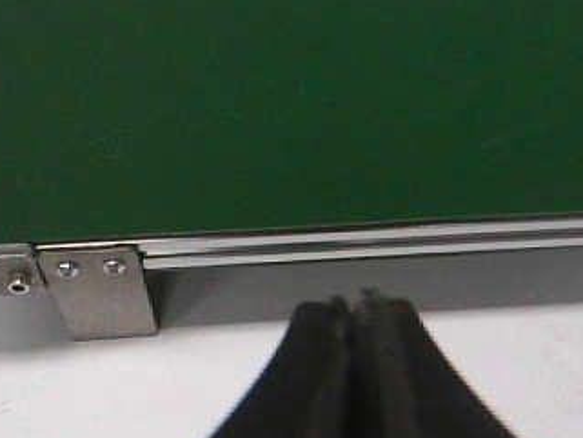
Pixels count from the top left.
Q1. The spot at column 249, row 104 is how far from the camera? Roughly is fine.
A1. 35 centimetres

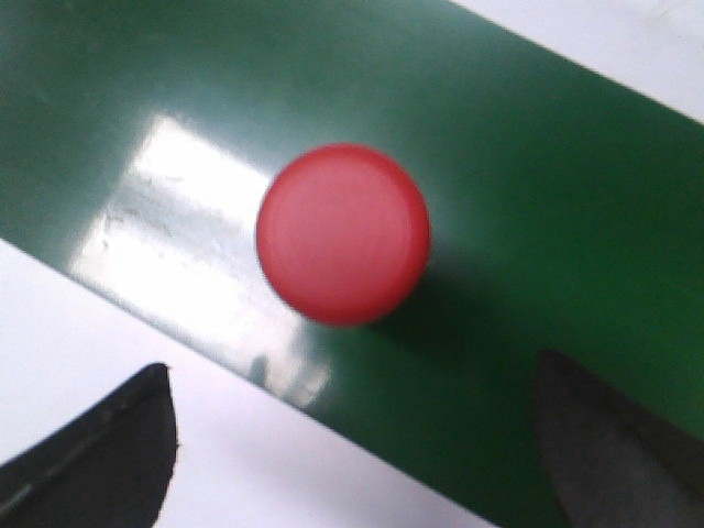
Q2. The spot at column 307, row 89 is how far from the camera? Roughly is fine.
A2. 20 centimetres

